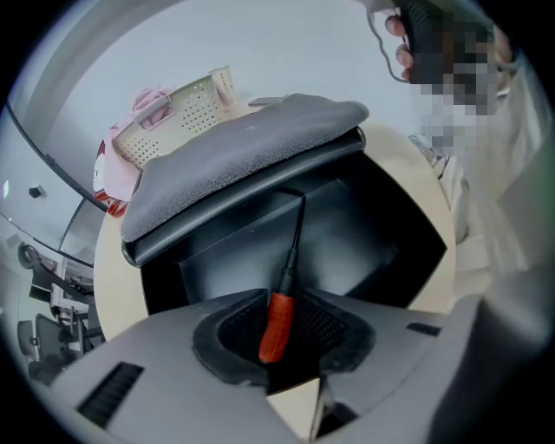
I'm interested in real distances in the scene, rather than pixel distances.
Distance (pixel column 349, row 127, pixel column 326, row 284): 14.3cm
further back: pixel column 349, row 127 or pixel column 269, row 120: Pixel column 269, row 120
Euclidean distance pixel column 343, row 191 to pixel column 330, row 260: 8.6cm
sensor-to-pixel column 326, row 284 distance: 11.2cm
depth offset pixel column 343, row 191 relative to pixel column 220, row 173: 6.8cm
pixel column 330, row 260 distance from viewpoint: 12.0cm
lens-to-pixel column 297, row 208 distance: 14.4cm
